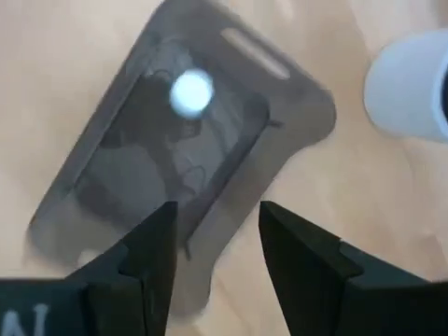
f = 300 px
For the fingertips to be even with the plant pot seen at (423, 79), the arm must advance 0.164 m.
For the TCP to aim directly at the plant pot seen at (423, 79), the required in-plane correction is 0.188 m to the right and 0.038 m up.
